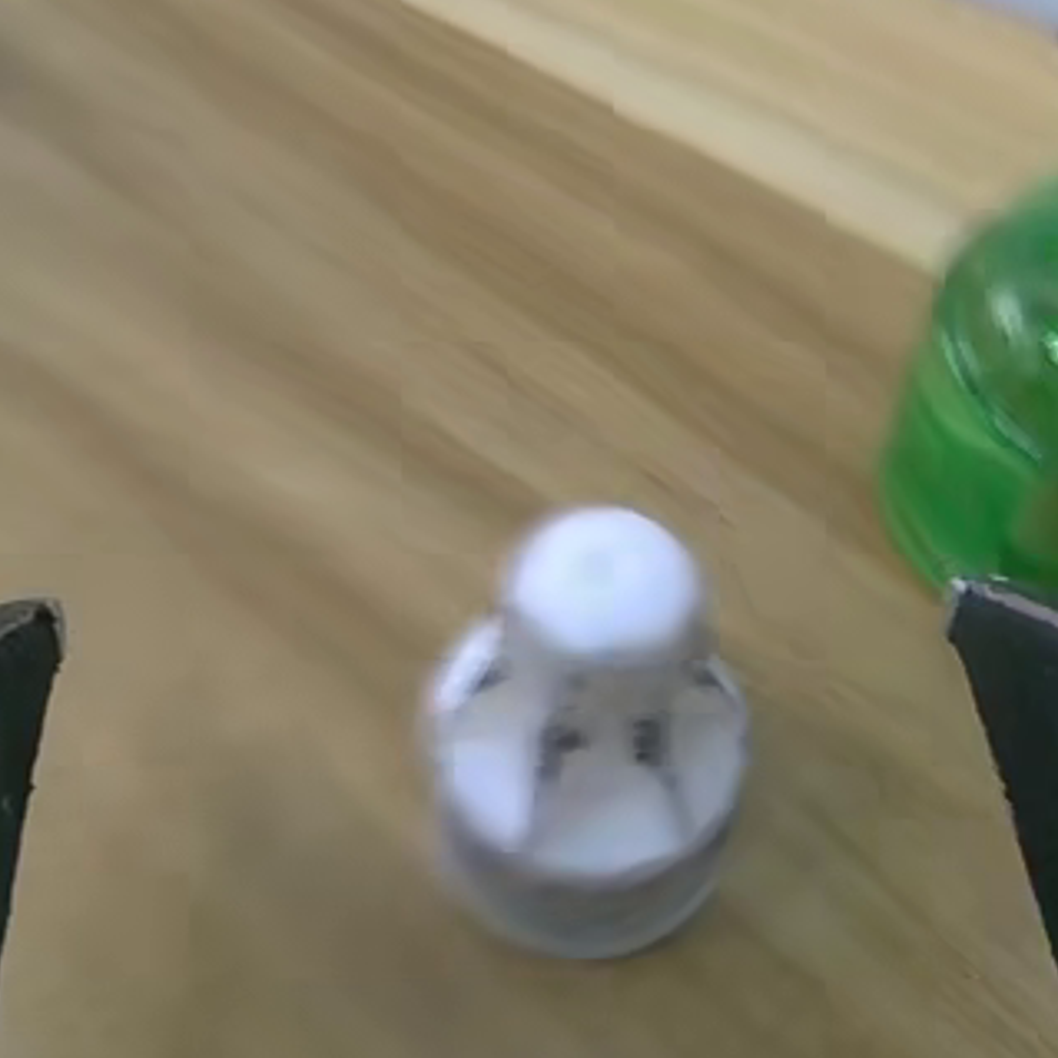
| the small whitish cap at [605, 585] measured width | 1.5 cm |
| lens-to-small whitish cap at [605, 585] distance | 9.6 cm |
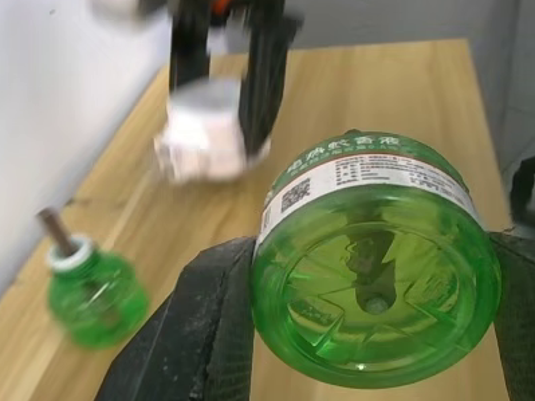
| the translucent green bottle at [377, 276] measured width | 4.0 cm |
| lens-to-green liquid bottle at [97, 299] distance | 25.3 cm |
